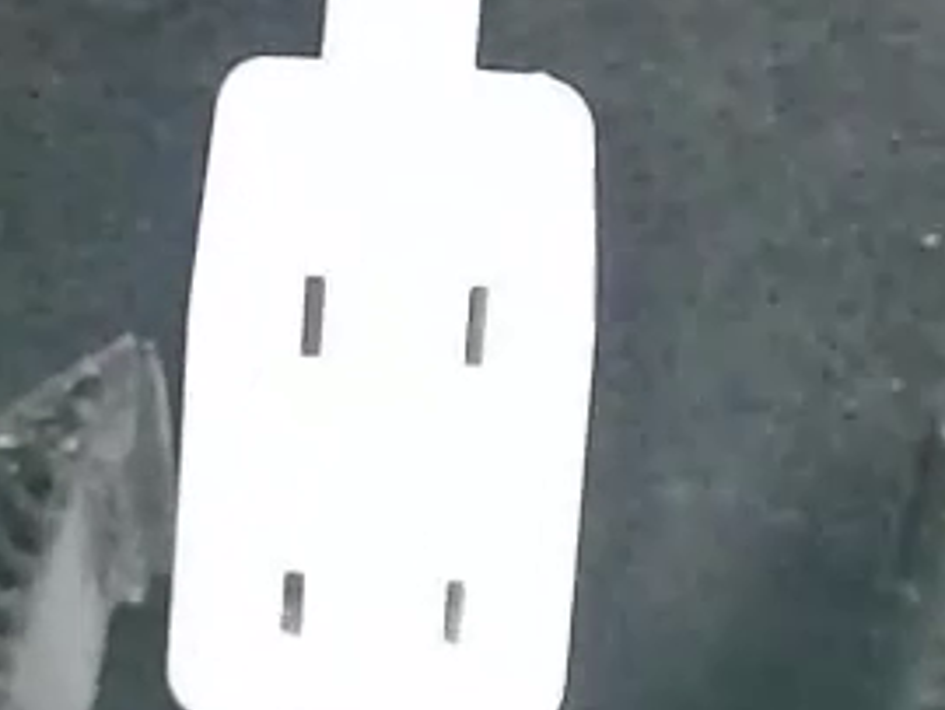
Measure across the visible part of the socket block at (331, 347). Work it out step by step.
Real span ≈ 3.2 cm
Endpoints: (186, 339), (591, 364)
Span in pixels = √((591 - 186)² + (364 - 339)²) = 406 px
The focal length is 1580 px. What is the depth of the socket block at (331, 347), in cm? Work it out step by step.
Depth = focal length × real span / span in pixels = 1580 × 3.2 / 406 = 12.5 cm
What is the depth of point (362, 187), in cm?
12.4
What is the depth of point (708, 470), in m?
0.134
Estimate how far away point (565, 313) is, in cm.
12.3
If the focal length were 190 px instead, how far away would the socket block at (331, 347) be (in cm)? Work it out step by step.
Depth = focal length × real span / span in pixels = 190 × 3.2 / 406 = 1.5 cm
